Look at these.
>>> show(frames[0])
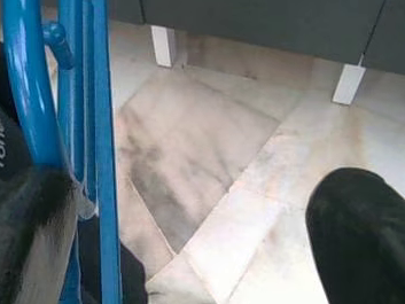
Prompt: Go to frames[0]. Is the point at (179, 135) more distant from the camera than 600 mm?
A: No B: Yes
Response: B

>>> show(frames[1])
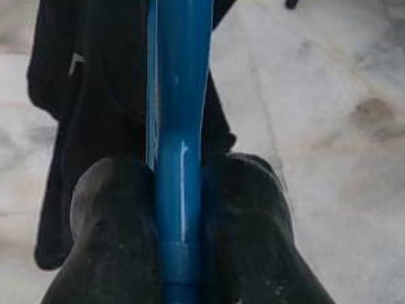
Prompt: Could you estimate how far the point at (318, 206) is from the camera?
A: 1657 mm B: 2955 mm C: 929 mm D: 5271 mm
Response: C

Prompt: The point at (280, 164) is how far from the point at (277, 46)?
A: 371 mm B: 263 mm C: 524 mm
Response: B

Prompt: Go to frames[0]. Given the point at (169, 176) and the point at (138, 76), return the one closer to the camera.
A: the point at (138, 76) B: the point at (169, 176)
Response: B

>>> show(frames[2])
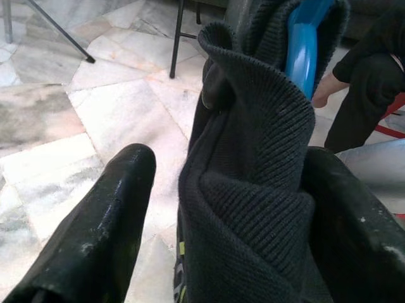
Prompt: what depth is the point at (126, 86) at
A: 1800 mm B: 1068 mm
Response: B

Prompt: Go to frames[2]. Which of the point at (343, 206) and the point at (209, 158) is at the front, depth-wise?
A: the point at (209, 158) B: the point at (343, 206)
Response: B

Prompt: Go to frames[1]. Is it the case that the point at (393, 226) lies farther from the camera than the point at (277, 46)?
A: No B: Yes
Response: A

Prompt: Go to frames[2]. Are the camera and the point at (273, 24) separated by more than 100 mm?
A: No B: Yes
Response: A

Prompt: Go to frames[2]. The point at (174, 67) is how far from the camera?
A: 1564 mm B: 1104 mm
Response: B

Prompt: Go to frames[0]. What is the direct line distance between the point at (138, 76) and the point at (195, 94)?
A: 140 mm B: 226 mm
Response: A

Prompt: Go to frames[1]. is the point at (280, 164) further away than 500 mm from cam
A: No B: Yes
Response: B

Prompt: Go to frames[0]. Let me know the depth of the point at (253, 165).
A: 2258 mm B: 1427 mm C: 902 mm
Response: C

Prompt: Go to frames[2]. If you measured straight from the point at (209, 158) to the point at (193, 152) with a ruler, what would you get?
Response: 15 mm

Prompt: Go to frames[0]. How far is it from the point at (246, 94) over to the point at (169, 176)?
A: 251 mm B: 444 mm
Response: A

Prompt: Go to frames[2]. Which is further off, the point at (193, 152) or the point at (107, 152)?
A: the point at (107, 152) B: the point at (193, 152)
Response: A

